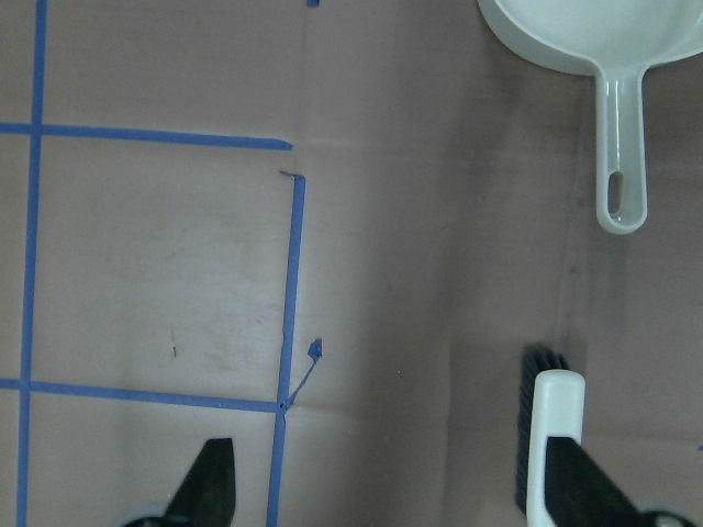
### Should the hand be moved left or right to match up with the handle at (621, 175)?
Right.

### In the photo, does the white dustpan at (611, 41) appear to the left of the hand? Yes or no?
No.

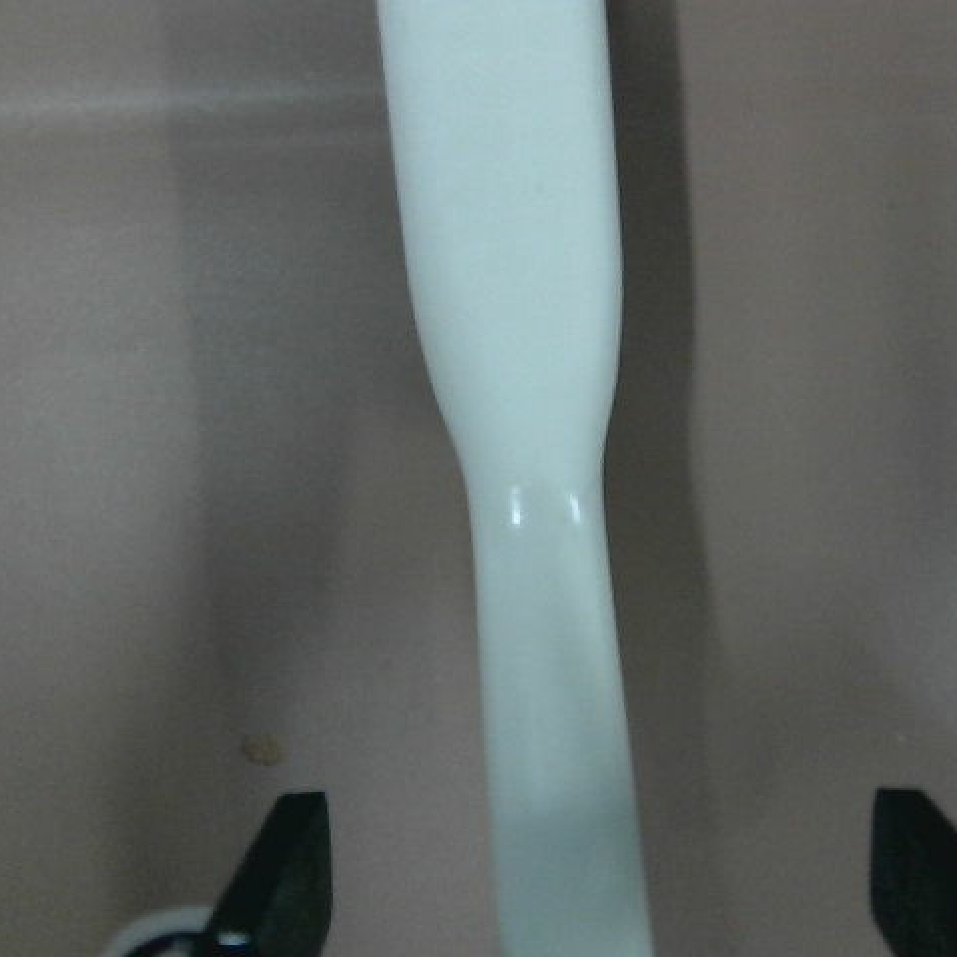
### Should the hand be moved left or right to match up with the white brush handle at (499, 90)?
Left.

